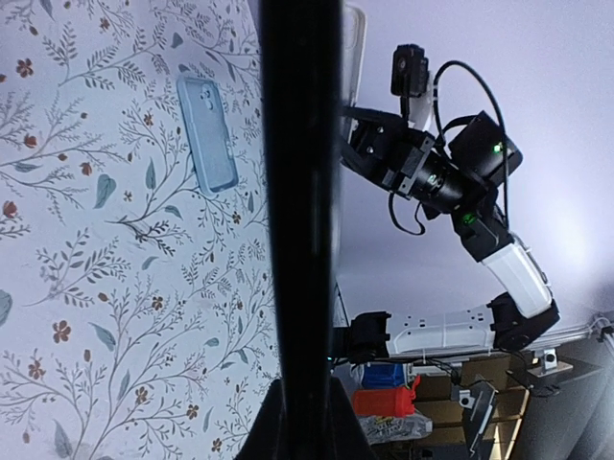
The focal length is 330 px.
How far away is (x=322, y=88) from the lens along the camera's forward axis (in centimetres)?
3.6

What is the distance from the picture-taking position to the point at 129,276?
0.838ft

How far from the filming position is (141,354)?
24.9 cm

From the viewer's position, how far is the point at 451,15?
1.640ft

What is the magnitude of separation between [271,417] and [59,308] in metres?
0.205

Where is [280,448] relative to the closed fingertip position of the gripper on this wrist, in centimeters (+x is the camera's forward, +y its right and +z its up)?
(-3.2, -0.6, 0.2)

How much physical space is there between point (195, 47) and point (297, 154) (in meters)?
0.437

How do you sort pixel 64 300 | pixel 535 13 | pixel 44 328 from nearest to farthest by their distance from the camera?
pixel 44 328 → pixel 64 300 → pixel 535 13

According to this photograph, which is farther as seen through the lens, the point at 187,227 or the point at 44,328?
the point at 187,227

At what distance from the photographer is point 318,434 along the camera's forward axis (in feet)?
0.203

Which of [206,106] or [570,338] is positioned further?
[570,338]

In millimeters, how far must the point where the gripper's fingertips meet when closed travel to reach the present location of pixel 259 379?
370

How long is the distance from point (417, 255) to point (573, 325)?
521mm

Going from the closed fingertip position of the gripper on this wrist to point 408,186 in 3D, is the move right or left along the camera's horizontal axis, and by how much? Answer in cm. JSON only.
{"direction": "right", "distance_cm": 9.4}

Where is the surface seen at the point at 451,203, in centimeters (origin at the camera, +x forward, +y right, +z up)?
(34.1, 16.5, 2.4)

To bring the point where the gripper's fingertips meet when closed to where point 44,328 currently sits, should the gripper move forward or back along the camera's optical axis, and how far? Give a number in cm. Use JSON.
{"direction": "forward", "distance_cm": 7.7}

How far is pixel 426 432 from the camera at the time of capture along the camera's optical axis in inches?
30.36

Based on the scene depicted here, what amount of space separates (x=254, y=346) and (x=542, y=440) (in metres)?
5.121

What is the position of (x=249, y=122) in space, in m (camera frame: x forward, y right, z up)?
(0.503, -0.087, 0.166)

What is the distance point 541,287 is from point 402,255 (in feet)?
1.187

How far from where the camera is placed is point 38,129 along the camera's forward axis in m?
0.181

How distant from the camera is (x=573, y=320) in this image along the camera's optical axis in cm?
65.0

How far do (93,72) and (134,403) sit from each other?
29.4cm

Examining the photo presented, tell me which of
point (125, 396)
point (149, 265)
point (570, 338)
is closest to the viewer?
point (125, 396)

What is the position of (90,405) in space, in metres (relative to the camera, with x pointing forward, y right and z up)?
(0.188, -0.164, -0.139)

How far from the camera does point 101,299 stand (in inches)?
8.78

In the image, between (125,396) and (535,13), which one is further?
(535,13)
